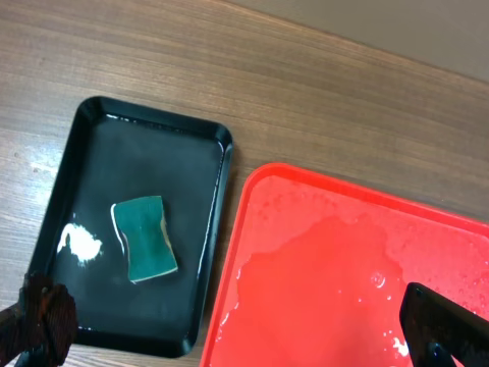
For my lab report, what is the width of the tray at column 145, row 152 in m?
0.191m.
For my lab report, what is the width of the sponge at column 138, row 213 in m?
0.051m.
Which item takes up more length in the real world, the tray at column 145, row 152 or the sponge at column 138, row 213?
The tray.
